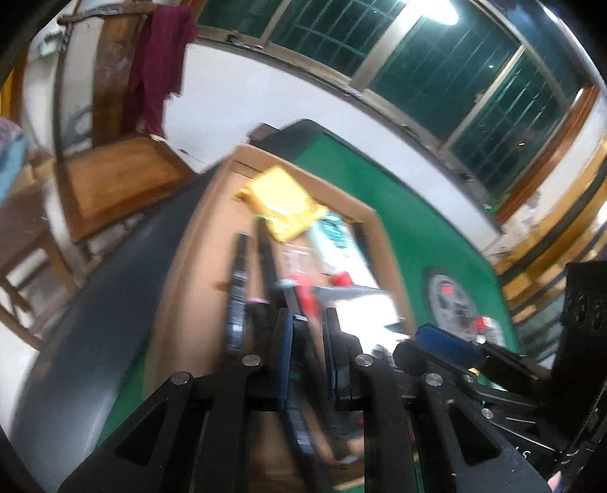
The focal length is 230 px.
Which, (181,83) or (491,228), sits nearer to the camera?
(181,83)

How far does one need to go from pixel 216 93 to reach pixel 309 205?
134.8cm

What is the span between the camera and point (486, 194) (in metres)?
1.164

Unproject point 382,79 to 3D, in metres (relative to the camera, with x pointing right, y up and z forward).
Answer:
(0.434, 0.997, 0.972)

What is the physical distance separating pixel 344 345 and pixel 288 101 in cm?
132.1

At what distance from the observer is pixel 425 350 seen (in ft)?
0.359

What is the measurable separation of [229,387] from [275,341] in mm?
28

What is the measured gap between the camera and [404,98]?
101.6 centimetres

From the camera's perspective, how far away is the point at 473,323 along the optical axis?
13.81 inches

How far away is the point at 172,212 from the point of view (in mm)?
191

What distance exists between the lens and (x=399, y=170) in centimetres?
118.8

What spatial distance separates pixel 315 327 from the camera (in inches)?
6.28

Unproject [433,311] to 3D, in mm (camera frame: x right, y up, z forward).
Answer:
(189, -79, 301)

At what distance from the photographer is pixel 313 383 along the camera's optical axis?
0.449 feet

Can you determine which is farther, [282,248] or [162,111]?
[162,111]

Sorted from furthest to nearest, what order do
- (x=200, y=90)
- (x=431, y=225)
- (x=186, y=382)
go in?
(x=200, y=90), (x=431, y=225), (x=186, y=382)

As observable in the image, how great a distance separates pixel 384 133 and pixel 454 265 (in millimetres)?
929

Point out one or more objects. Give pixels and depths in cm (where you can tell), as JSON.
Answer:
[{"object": "maroon cloth", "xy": [155, 64]}, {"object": "dark marker", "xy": [299, 421], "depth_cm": 11.7}, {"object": "wooden chair", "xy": [113, 182], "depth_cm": 44.9}, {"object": "box", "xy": [178, 288], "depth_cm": 12.2}]
